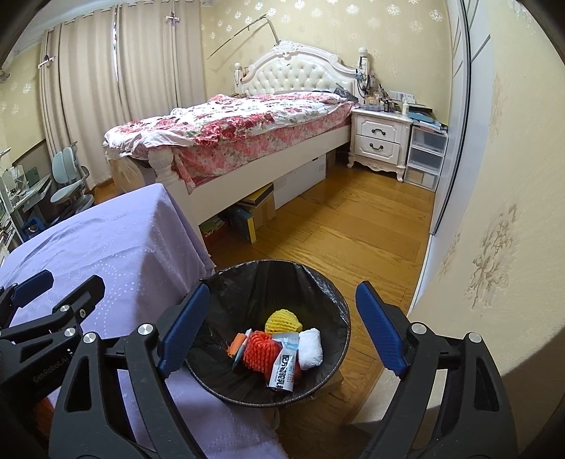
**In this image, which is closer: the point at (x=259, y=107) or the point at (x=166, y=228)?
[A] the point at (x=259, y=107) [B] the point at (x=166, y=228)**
B

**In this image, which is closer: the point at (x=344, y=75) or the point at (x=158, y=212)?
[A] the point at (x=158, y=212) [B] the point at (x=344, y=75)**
A

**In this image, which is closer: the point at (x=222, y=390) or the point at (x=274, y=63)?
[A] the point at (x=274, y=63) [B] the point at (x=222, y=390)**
B

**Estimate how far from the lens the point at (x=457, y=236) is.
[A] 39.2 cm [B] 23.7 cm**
A

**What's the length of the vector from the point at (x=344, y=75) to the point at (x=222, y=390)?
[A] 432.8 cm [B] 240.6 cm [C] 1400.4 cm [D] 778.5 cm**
B

